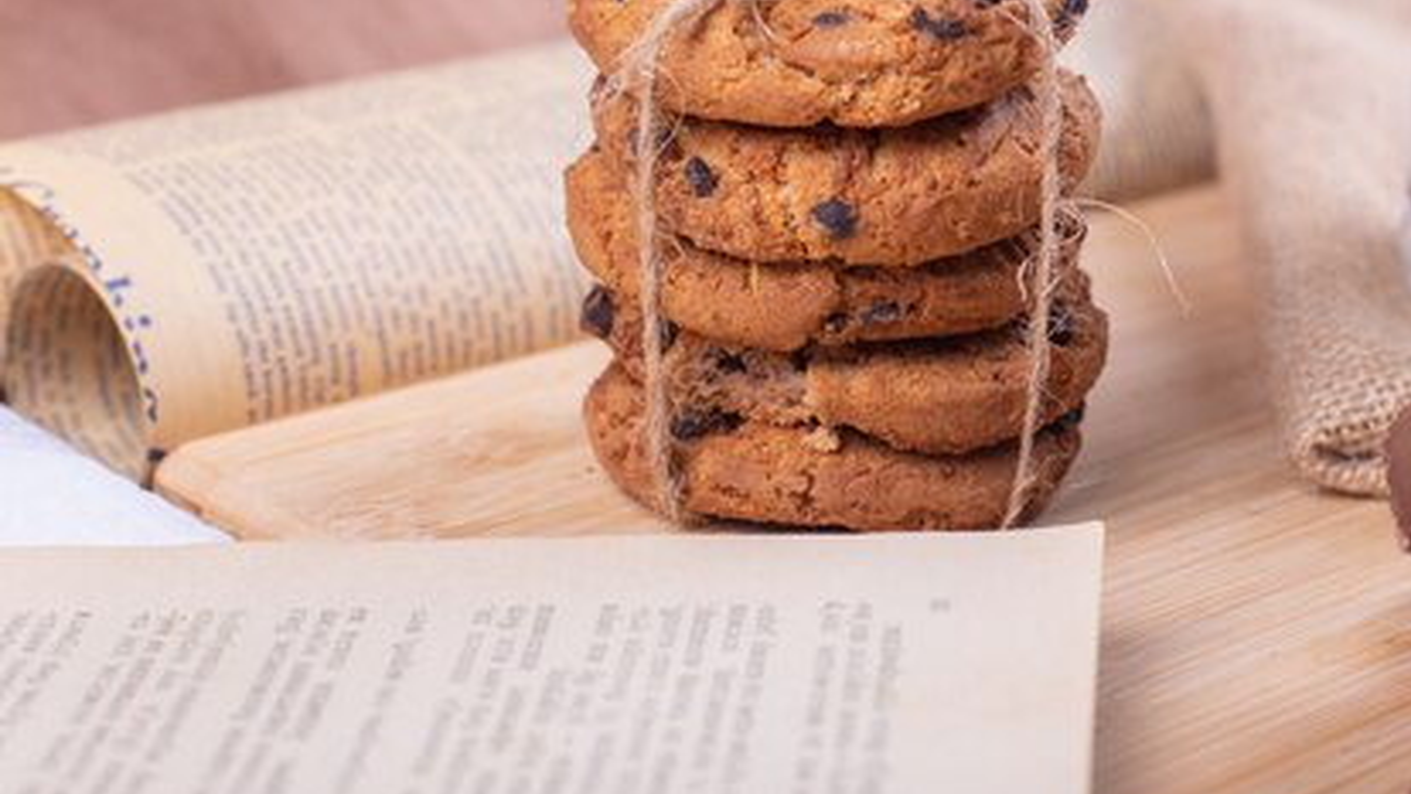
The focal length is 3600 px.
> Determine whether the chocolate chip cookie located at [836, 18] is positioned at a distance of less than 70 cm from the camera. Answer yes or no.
yes
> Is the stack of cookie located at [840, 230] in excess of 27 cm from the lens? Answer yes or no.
yes
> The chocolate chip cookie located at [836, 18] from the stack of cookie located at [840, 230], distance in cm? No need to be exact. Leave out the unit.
3
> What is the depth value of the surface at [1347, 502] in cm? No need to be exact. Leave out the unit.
50
